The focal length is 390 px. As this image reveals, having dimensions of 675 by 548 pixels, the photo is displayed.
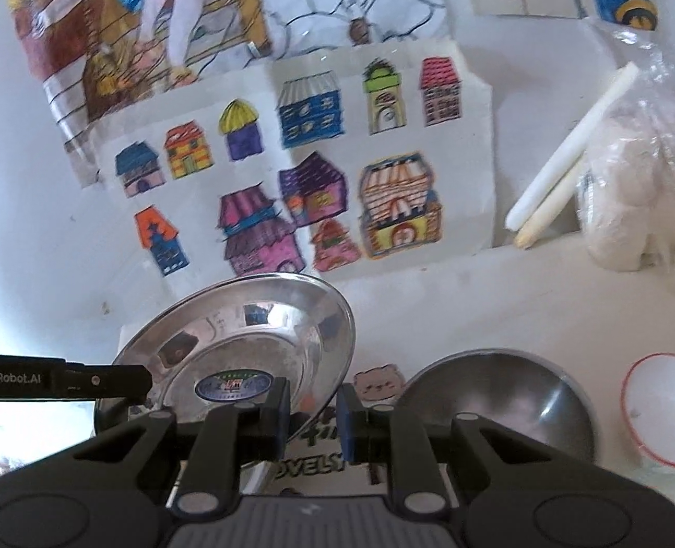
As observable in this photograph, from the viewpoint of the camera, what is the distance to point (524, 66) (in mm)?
292

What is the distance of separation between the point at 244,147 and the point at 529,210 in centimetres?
28.5

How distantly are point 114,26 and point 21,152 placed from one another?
16.9cm

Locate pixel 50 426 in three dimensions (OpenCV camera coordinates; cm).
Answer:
(-55.7, 29.0, 55.6)

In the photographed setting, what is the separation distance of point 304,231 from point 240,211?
6.5 centimetres

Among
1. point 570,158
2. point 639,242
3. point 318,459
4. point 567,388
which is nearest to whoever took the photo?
point 567,388

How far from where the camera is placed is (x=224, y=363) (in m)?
0.201

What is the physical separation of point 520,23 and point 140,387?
0.408m

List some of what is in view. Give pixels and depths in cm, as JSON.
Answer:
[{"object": "tilted steel plate", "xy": [250, 342], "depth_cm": 20.6}, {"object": "steel bowl", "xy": [495, 400], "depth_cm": 21.0}, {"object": "white bench", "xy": [490, 300], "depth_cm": 33.1}]

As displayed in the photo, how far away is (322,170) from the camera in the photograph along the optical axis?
0.344m

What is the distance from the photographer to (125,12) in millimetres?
237

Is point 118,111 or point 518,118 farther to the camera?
point 518,118

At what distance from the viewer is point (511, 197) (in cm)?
36.8

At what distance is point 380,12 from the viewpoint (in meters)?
0.265

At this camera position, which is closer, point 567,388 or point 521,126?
point 567,388

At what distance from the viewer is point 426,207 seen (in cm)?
36.8

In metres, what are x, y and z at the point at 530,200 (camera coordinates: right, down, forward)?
(0.198, -0.078, 0.359)

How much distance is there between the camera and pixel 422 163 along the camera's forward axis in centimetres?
34.6
